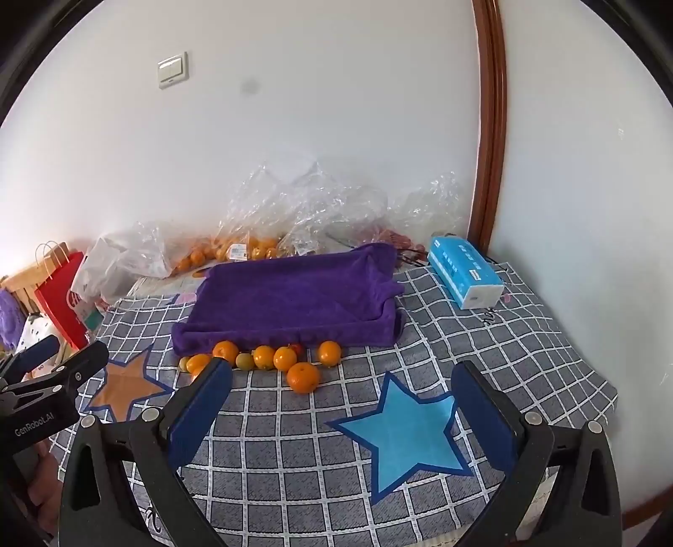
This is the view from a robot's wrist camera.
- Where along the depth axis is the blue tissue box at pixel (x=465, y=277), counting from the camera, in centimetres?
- Somewhere near 39.2 centimetres.
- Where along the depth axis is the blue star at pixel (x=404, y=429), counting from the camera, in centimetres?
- Somewhere near 25.9 centimetres.
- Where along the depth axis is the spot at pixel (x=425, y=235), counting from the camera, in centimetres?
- Somewhere near 59.1 centimetres.
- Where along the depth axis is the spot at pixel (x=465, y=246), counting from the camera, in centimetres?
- Somewhere near 46.5 centimetres.
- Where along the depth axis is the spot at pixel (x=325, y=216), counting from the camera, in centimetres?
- Somewhere near 51.8 centimetres.
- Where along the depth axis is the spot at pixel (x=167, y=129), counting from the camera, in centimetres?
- Somewhere near 45.9 centimetres.
